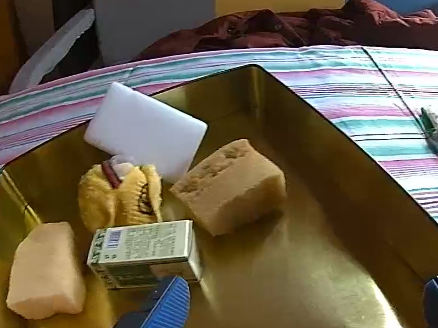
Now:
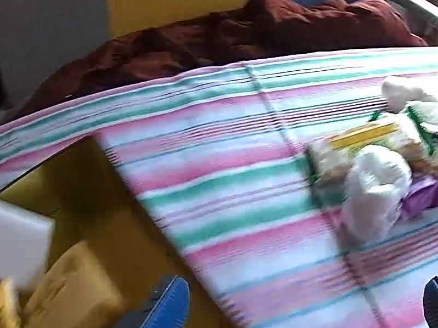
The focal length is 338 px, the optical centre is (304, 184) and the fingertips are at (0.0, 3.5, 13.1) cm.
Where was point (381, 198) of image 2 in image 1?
out of view
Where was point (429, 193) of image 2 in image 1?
out of view
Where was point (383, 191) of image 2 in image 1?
out of view
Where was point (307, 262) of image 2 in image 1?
[427, 186]
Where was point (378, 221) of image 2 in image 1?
out of view
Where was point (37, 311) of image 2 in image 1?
[186, 191]
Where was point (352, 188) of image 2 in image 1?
out of view
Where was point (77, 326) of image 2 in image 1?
[241, 197]
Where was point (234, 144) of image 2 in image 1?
[363, 100]
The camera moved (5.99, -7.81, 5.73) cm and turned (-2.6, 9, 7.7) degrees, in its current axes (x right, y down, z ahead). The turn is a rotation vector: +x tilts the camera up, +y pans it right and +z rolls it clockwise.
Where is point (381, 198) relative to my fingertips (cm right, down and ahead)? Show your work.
Match in image 1: out of view, so can't triangulate
Depth by eye ≈ 23.3 cm
Right of the camera = (x - centre x) × depth / focal length = (381 - 304) × 23.3 / 338 = 5.3 cm
Down from the camera = (y - centre y) × depth / focal length = (198 - 184) × 23.3 / 338 = 1.0 cm
Offset = (right, down, depth) - fingertips = (5.3, 1.0, 23.3) - (0.0, 3.5, 13.1) = (5.3, -2.5, 10.2) cm
Between the fingers? no
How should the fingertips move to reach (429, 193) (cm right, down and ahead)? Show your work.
Match in image 1: out of view, so can't triangulate
Depth by eye ≈ 26.2 cm
Right of the camera ≈ 10.2 cm
Down from the camera ≈ 0.7 cm
Offset = (right, down, depth) - fingertips = (10.2, 0.7, 26.2) - (0.0, 3.5, 13.1) = (10.2, -2.8, 13.1) cm
Between the fingers? no
